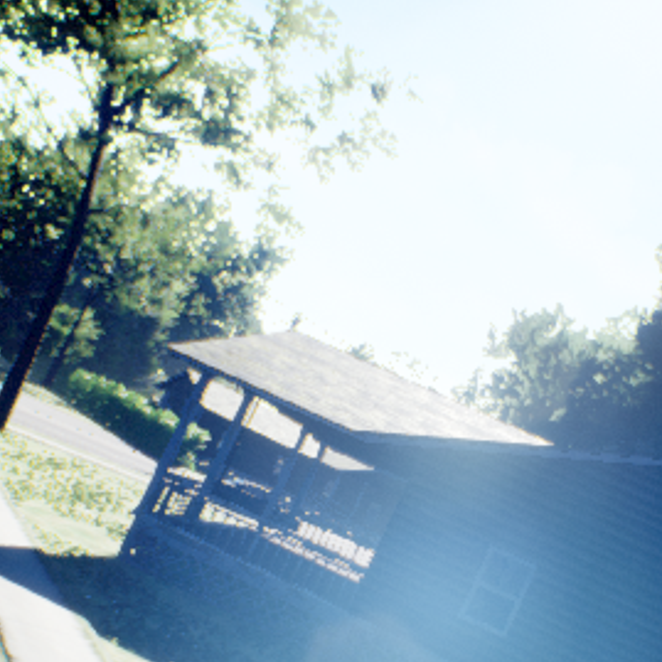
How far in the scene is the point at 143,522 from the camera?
16948mm

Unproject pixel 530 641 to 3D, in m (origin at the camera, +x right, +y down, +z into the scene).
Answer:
(3.89, 6.08, 14.27)

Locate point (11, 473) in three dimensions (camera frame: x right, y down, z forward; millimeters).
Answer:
(-8307, 3997, 22024)

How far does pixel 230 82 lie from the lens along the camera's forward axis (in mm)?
29643

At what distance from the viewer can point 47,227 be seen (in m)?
71.3

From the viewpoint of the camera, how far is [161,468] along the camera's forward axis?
1715 centimetres

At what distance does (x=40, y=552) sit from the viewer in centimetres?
1417

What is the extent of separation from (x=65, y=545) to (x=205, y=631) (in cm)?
394

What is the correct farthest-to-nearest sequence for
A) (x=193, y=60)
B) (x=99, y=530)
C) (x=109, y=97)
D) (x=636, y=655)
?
(x=109, y=97), (x=193, y=60), (x=99, y=530), (x=636, y=655)

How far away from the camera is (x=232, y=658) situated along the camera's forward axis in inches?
497

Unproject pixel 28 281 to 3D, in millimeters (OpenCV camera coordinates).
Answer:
(-26468, -3231, 78660)

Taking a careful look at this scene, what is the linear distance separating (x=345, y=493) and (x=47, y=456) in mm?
40694

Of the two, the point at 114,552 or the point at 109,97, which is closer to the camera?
the point at 114,552

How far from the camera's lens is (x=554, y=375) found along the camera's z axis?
3032 cm

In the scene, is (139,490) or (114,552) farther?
(139,490)

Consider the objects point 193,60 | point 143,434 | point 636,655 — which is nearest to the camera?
point 636,655

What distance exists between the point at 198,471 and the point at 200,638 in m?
46.2

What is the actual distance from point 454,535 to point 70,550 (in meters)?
7.41

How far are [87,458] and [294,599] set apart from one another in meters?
19.2

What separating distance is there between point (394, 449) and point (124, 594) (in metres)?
5.83

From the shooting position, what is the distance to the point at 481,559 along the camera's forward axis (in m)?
15.0

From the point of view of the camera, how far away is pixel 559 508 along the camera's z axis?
14.9 metres

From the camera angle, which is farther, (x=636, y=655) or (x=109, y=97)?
(x=109, y=97)
